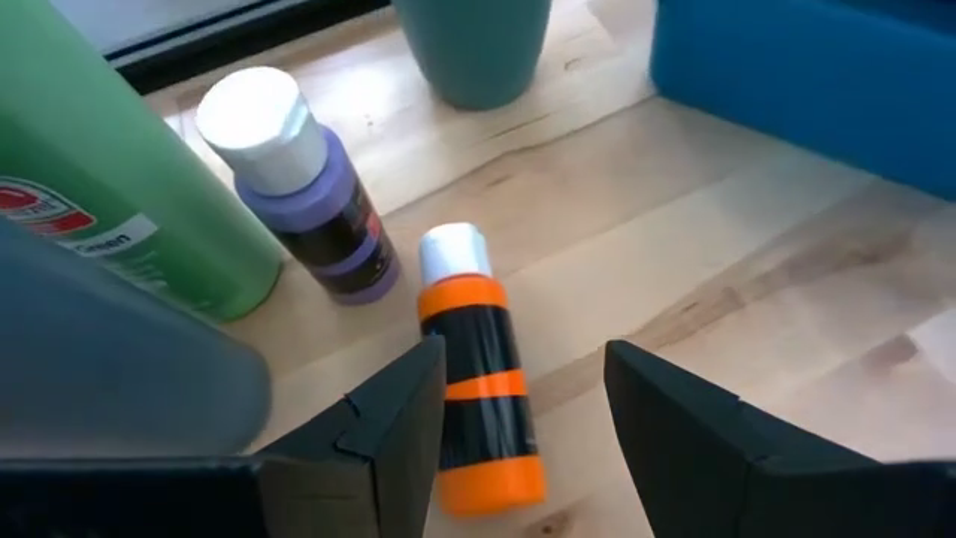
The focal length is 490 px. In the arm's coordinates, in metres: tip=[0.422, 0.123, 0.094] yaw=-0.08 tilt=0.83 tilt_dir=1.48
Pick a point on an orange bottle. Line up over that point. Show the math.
Orange bottle: pixel (478, 392)
Going straight down, the gripper lands at: (512, 405)
Offset right in the image ~ -0.011 m
Offset up in the image ~ 0.003 m
Image right, in the arm's axes = (cos(yaw), sin(yaw)) = (cos(-0.08), sin(-0.08)) = (0.997, -0.080)
Image up, in the arm's axes = (-sin(yaw), cos(yaw)) = (0.080, 0.997)
Move = offset right * image right + offset up * image up = -0.011 * (0.997, -0.080) + 0.003 * (0.080, 0.997) = (-0.011, 0.004) m
New position = tip + move = (0.422, 0.123) + (-0.011, 0.004) = (0.411, 0.127) m
Length of the move = sqrt((-0.011)**2 + 0.004**2) = 0.012 m
Lined up already (within 0.02 m)? 0.012 < 0.02, so yes
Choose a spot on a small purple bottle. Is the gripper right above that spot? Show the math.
Small purple bottle: pixel (306, 186)
Going straight down, the gripper lands at: (512, 405)
Offset right in the image ~ -0.059 m
Offset up in the image ~ 0.049 m
Image right, in the arm's axes = (cos(yaw), sin(yaw)) = (cos(-0.08), sin(-0.08)) = (0.997, -0.080)
Image up, in the arm's axes = (-sin(yaw), cos(yaw)) = (0.080, 0.997)
Move = offset right * image right + offset up * image up = -0.059 * (0.997, -0.080) + 0.049 * (0.080, 0.997) = (-0.055, 0.054) m
New position = tip + move = (0.422, 0.123) + (-0.055, 0.054) = (0.367, 0.177) m
Length of the move = sqrt((-0.055)**2 + 0.054**2) = 0.077 m
Lined up (within 0.02 m)? 0.077 >= 0.02, so no
